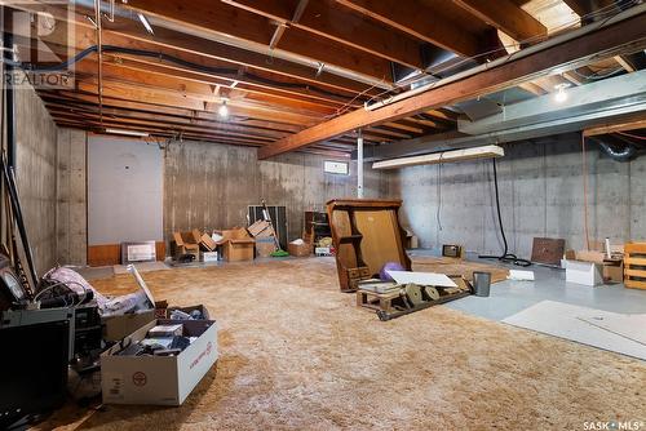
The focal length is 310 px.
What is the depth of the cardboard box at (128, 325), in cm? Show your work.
Edge pixels: (103, 325), (155, 317)
True span ~ 37.6 cm
Span in pixels = sqrt((155 - 103)**2 + (325 - 317)**2) = 53 px
Depth = focal length * true span / span in pixels = 310 * 37.6 / 53 = 219.9 cm
